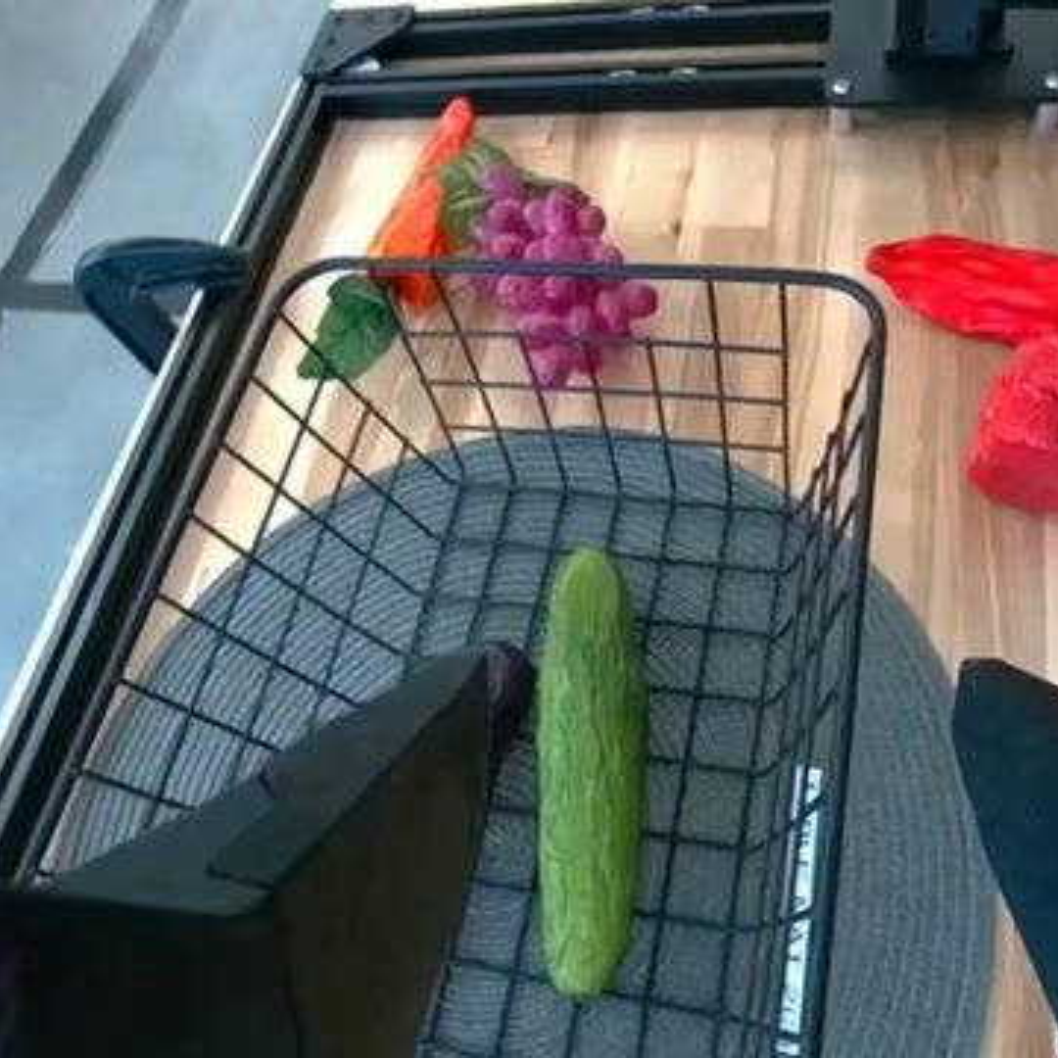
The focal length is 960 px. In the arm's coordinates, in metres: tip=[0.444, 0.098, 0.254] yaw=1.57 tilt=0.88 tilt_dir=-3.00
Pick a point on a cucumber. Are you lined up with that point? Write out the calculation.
Cucumber: pixel (595, 700)
Going straight down, the gripper lands at: (816, 952)
Offset right in the image: about -0.071 m
Offset up in the image: about 0.081 m
Image right, in the arm's axes = (cos(yaw), sin(yaw)) = (cos(1.57), sin(1.57)) = (0.001, 1.000)
Image up, in the arm's axes = (-sin(yaw), cos(yaw)) = (-1.000, 0.001)
Move = offset right * image right + offset up * image up = -0.071 * (0.001, 1.000) + 0.081 * (-1.000, 0.001) = (-0.081, -0.071) m
Goal = tip + move = (0.444, 0.098) + (-0.081, -0.071) = (0.363, 0.027) m
Distance to move = sqrt((-0.081)^2 + (-0.071)^2) = 0.108 m
Lined up (within 0.02 m)? 0.108 >= 0.02, so no
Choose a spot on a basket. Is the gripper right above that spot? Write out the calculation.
Basket: pixel (404, 486)
Going straight down, the gripper lands at: (816, 952)
Offset right in the image: about -0.175 m
Offset up in the image: about 0.204 m
Image right, in the arm's axes = (cos(yaw), sin(yaw)) = (cos(1.57), sin(1.57)) = (0.001, 1.000)
Image up, in the arm's axes = (-sin(yaw), cos(yaw)) = (-1.000, 0.001)
Move = offset right * image right + offset up * image up = -0.175 * (0.001, 1.000) + 0.204 * (-1.000, 0.001) = (-0.204, -0.175) m
Goal = tip + move = (0.444, 0.098) + (-0.204, -0.175) = (0.240, -0.077) m
Distance to move = sqrt((-0.204)^2 + (-0.175)^2) = 0.269 m
Lined up (within 0.02 m)? 0.269 >= 0.02, so no
